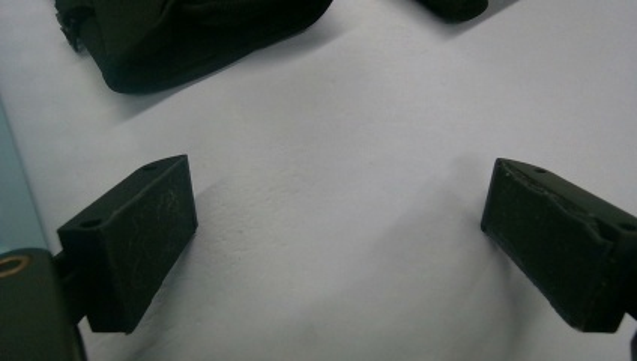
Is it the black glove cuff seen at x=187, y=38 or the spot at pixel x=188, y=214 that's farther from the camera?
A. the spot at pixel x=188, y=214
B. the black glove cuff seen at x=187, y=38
B.
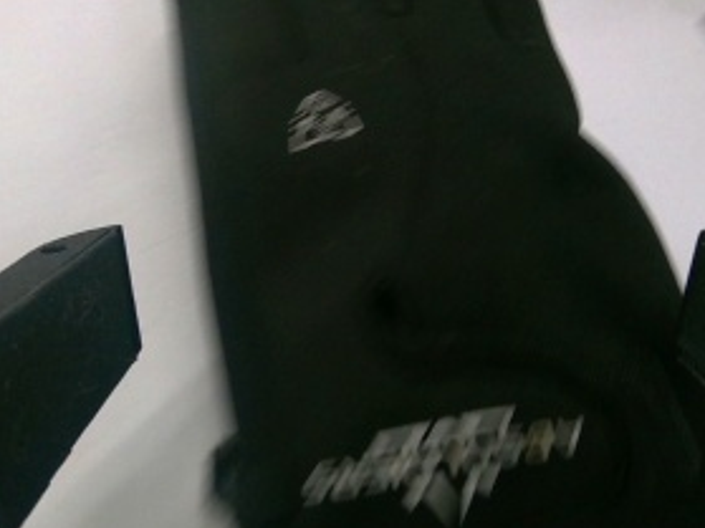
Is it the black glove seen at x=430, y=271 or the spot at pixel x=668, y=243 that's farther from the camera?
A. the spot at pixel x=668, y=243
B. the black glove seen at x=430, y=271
A.
